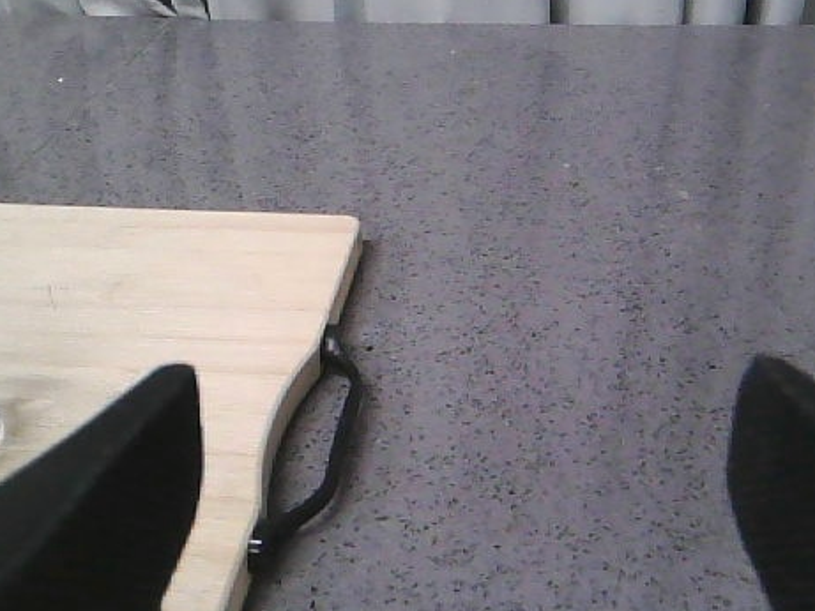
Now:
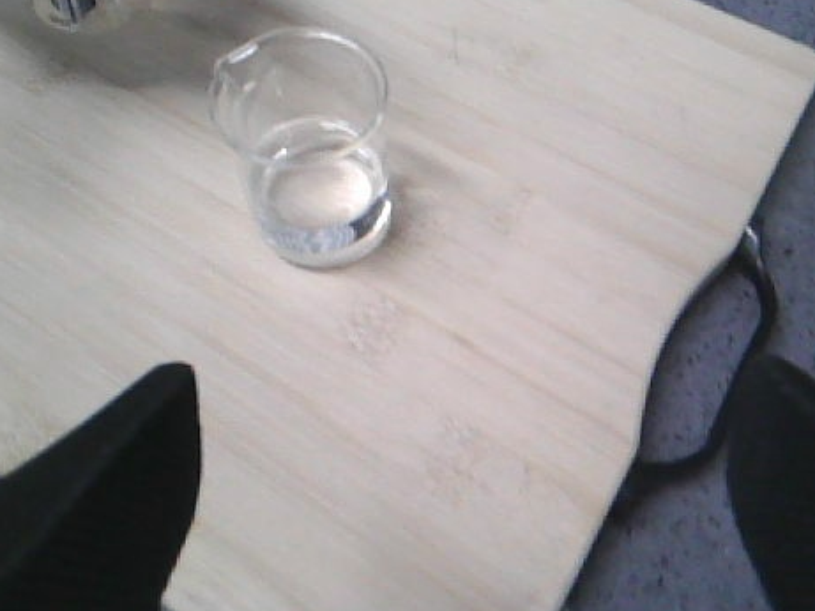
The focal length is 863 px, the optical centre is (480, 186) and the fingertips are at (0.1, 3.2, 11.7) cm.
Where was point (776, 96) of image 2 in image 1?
[327, 248]
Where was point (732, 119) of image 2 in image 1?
[295, 272]
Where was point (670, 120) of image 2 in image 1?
[247, 288]
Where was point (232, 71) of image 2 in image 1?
out of view
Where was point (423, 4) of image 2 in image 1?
[16, 278]
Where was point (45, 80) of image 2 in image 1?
out of view
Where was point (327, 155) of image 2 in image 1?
out of view
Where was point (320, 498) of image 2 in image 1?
out of view
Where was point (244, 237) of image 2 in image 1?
out of view
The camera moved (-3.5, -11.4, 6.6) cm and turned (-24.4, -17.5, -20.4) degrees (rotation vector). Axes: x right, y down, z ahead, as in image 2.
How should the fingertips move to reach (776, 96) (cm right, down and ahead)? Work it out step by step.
Same point in image 1: (327, 248)
Lens distortion: small
With the camera's turn undone = (327, 248) rotated by (24.4, 17.5, 20.4) degrees = (647, -140)
Shift in y = -140 − 96 = -236 px
Pixels from centre = -140 − 186 = -326 px
Depth = (focal length × move down − pixels from centre × move ahead) ÷ shift = (863 × (-11.4) − (-326) × 6.6) ÷ (-236) = (-9838.2 − (-2151.6)) ÷ (-236) = -7686.6 ÷ (-236) = 32.6 cm
Right of the camera = (x − centre x) × depth ÷ focal length = (776 − 480) × 32.6 ÷ 863 = 11.2 cm
Down from the camera = (y − centre y) × depth ÷ focal length = (96 − 186) × 32.6 ÷ 863 = -3.4 cm
Offset = (right, down, depth) − fingertips = (11.2, -3.4, 32.6) − (0.1, 3.2, 11.7) = (11.1, -6.6, 20.9) cm
Between the fingers? no
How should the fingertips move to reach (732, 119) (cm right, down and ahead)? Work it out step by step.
Same point in image 1: (295, 272)
Lens distortion: small
With the camera's turn undone = (295, 272) rotated by (24.4, 17.5, 20.4) degrees = (606, -125)
Shift in y = -125 − 119 = -244 px
Pixels from centre = -125 − 186 = -311 px
Depth = (focal length × move down − pixels from centre × move ahead) ÷ shift = (863 × (-11.4) − (-311) × 6.6) ÷ (-244) = (-9838.2 − (-2052.6)) ÷ (-244) = -7785.6 ÷ (-244) = 31.9 cm
Right of the camera = (x − centre x) × depth ÷ focal length = (732 − 480) × 31.9 ÷ 863 = 9.3 cm
Down from the camera = (y − centre y) × depth ÷ focal length = (119 − 186) × 31.9 ÷ 863 = -2.5 cm
Offset = (right, down, depth) − fingertips = (9.3, -2.5, 31.9) − (0.1, 3.2, 11.7) = (9.2, -5.7, 20.2) cm
Between the fingers? no
